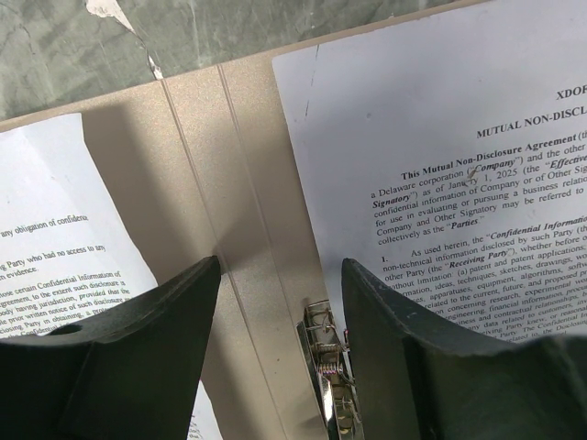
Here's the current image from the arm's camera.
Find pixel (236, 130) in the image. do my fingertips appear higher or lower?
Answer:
In the image, the fingertips appear lower than pixel (236, 130).
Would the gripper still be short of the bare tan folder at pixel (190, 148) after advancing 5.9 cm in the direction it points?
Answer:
No
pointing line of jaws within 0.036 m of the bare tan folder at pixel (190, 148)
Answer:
No
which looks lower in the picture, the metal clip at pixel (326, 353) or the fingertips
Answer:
The metal clip at pixel (326, 353) is lower in the picture.
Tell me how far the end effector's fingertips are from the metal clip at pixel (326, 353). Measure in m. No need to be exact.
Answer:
0.05 m in a straight line.
